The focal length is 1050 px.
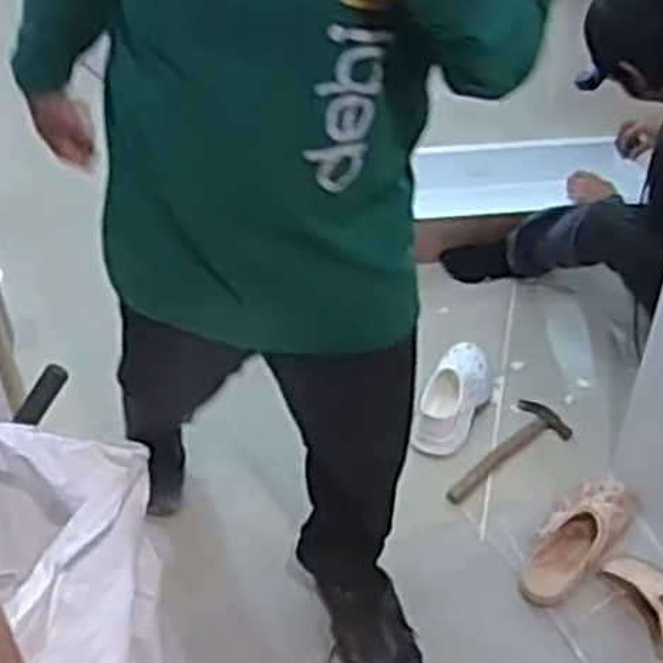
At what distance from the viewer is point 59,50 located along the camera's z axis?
118.4 centimetres

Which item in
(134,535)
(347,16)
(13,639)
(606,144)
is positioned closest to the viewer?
(347,16)

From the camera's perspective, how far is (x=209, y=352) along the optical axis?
5.885ft

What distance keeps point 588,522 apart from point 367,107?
92.6 cm

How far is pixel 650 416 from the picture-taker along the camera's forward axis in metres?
1.66

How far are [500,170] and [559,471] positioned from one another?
2.445 feet

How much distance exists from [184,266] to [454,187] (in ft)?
4.11

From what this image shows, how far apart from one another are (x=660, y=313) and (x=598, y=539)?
1.225ft

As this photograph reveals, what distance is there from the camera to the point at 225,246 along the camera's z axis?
112.1 cm

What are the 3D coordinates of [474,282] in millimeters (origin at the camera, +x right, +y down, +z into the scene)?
(300, -103, 2195)

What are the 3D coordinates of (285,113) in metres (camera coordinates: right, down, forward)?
(-0.043, -0.204, 0.990)

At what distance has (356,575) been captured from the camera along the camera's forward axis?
154.6cm

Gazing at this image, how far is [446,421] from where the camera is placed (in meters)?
1.85

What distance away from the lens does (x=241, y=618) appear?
1.67 meters

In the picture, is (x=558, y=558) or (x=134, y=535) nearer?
(x=134, y=535)

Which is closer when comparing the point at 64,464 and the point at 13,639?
the point at 13,639

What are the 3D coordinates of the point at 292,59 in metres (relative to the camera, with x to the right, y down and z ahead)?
(-0.035, -0.244, 0.949)

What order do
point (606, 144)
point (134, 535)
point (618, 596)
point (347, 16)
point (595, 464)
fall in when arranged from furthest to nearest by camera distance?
point (606, 144)
point (595, 464)
point (618, 596)
point (134, 535)
point (347, 16)

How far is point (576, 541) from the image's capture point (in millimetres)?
1655

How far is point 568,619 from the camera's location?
162.9 centimetres

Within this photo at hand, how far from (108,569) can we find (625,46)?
1.21 metres

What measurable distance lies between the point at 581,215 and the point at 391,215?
0.78 metres

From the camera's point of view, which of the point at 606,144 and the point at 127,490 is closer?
the point at 127,490
